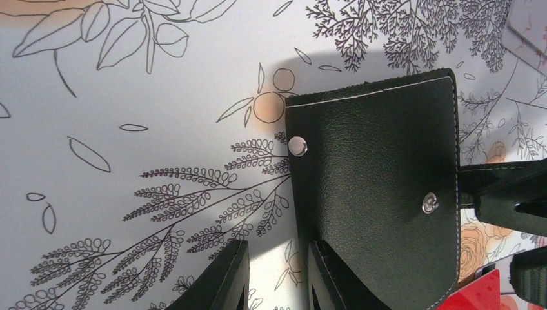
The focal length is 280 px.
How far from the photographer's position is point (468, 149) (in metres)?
0.14

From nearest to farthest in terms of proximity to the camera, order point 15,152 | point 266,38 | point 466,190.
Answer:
point 15,152
point 266,38
point 466,190

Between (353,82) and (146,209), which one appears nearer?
(146,209)

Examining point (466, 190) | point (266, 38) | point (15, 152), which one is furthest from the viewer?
point (466, 190)

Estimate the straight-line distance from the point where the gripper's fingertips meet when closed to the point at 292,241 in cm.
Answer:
1.2

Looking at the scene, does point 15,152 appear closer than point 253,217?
Yes

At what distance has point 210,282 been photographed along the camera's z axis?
0.207 feet

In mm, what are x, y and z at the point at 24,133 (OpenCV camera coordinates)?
(-63, -5, 70)

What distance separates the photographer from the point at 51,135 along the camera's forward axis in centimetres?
7.2

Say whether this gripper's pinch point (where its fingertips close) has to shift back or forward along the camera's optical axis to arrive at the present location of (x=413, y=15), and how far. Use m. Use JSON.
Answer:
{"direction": "forward", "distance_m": 0.022}

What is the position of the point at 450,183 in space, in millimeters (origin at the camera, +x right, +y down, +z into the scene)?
(76, 13, 119)

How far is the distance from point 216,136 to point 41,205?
5.0cm

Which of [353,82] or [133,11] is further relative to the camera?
[353,82]

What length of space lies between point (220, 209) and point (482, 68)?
145mm

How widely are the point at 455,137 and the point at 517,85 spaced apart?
76 millimetres

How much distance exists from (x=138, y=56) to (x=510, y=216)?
0.16 metres

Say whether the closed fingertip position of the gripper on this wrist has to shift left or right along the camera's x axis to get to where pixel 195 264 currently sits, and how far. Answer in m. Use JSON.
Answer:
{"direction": "left", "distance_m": 0.028}

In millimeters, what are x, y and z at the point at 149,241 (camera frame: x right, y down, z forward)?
(-38, 27, 86)

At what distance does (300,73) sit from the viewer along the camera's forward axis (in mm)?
99

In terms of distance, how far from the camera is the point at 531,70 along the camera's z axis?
0.515ft

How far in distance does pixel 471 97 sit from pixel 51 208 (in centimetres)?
17.7

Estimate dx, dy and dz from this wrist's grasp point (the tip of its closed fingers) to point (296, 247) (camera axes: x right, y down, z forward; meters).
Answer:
(0.007, 0.002, 0.012)

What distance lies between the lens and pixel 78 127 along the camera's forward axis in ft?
0.24

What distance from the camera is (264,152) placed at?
0.319ft

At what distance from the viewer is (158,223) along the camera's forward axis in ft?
0.28

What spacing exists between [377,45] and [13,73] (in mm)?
116

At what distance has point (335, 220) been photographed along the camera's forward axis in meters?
0.10
